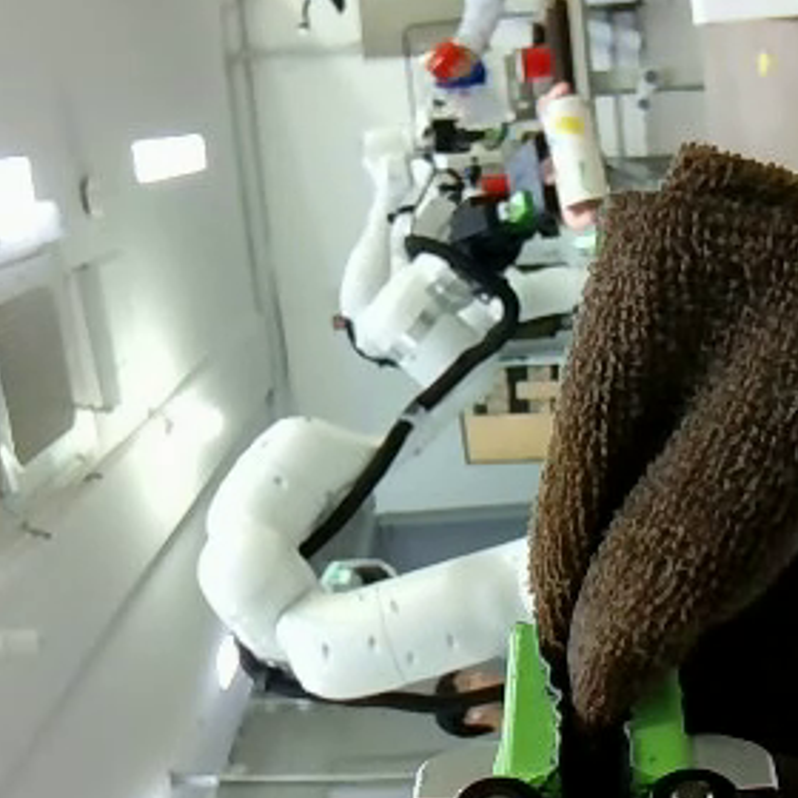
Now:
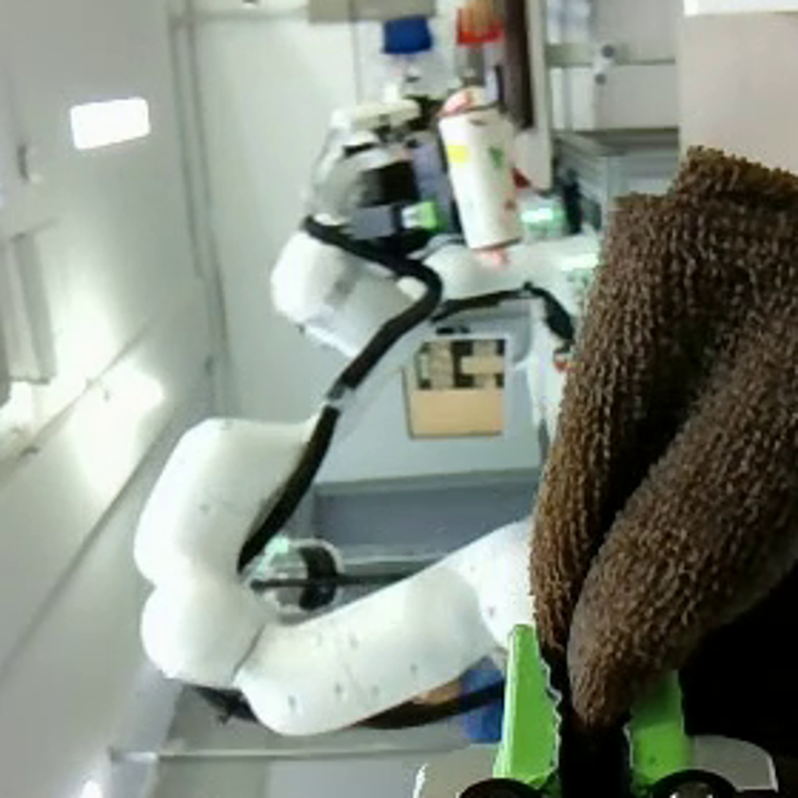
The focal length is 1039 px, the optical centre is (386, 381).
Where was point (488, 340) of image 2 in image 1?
[543, 365]
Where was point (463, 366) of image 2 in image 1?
[518, 391]
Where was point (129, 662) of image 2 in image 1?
[191, 688]
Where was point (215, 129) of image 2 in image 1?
[272, 163]
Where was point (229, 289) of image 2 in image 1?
[289, 320]
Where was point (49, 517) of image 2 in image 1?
[113, 542]
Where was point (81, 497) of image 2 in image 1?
[144, 523]
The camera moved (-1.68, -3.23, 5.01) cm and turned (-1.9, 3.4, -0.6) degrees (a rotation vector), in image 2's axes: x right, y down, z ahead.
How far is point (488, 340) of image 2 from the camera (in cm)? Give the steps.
Match in image 1: (543, 365)
Lens distortion: small
With the camera's turn undone = (543, 365) rotated by (1.9, -3.4, 0.6) degrees = (481, 332)
Disparity in y = 332 − 340 = -8 px, too small to triangulate
Estimated depth ≈ 323.1 cm
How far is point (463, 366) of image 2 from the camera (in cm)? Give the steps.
Match in image 1: (518, 391)
Lens distortion: small
With the camera's turn undone = (518, 391) rotated by (1.9, -3.4, 0.6) degrees = (456, 358)
Disparity in y = 358 − 366 = -8 px, too small to triangulate
Estimated depth ≈ 329.1 cm
